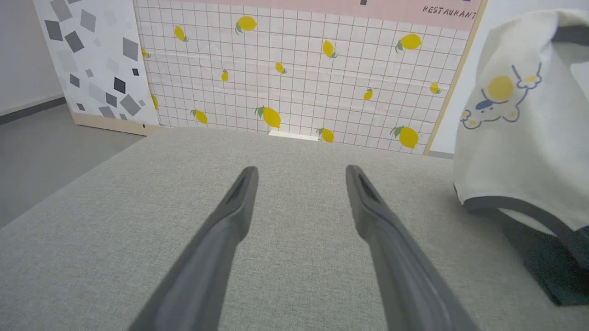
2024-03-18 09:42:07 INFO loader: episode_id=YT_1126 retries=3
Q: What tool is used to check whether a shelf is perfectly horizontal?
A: A spirit level
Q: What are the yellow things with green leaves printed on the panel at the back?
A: Lemons
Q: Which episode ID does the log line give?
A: The episode ID in the log line is YT_1126.
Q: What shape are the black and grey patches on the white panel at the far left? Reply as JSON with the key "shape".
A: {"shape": "square"}
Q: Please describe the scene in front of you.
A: Two dark gripper fingers reach out over a plain grey surface. Behind it stands a white panel with a grid pattern and yellow lemons, next to another panel with grey and black squares. On the right is a white cloth-like item with a cartoon print and a grey edge.
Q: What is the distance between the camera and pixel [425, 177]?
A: 384 millimetres
